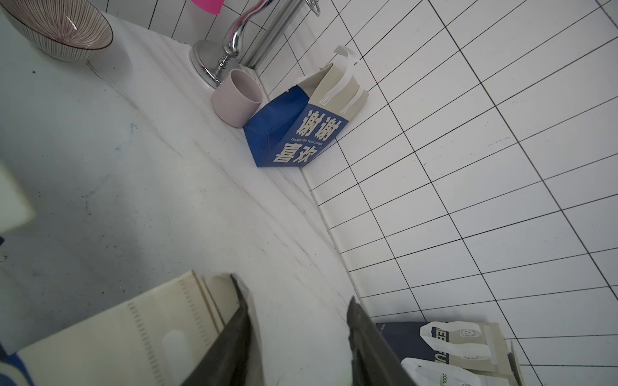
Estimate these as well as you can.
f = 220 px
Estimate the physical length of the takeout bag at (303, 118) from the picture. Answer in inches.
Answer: Roughly 11.3 in.
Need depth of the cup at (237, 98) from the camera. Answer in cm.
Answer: 48.8 cm or so.
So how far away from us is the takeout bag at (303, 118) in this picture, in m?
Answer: Its depth is about 0.469 m.
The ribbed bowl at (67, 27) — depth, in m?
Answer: Estimated at 0.340 m.
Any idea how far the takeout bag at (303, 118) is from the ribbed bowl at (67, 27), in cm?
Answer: About 40.7 cm, straight-line.
